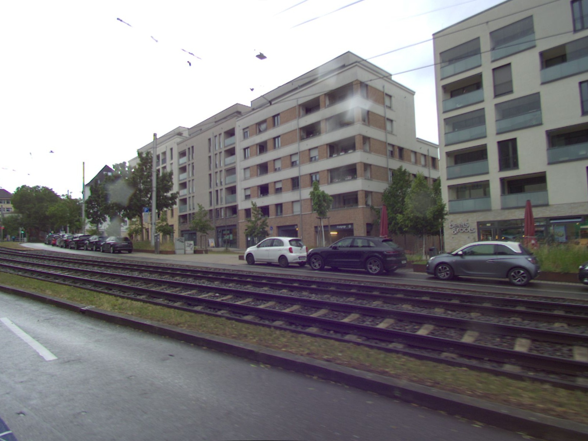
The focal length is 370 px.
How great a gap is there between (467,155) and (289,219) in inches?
815

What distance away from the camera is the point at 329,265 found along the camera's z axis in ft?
55.6

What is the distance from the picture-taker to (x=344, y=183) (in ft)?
131

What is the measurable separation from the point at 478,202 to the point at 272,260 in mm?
19965

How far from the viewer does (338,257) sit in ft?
53.7

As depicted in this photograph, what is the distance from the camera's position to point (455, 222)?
1256 inches

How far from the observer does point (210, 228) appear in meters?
47.5

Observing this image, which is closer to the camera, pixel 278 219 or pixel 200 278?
pixel 200 278

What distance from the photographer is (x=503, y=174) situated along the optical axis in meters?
29.5

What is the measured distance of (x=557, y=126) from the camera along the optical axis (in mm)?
27416

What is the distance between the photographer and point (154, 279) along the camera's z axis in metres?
10.8

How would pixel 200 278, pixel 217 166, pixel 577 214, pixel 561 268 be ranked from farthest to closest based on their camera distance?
pixel 217 166 > pixel 577 214 > pixel 561 268 > pixel 200 278

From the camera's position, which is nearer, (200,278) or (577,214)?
(200,278)

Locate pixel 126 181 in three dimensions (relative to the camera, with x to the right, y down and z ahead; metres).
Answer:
(-15.27, -3.45, 32.37)

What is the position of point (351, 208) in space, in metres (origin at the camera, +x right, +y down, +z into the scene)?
(6.05, -1.24, 39.31)

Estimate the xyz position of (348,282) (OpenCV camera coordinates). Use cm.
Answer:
(162, 181, 1124)

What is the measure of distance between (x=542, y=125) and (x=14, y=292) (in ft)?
106

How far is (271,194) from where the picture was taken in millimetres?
48039

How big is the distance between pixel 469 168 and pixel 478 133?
2767 mm

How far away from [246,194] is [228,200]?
4205 millimetres

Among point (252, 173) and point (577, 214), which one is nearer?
point (577, 214)

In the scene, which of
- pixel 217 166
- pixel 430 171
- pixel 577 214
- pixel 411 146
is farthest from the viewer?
pixel 217 166

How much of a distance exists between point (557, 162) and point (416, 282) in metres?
21.2
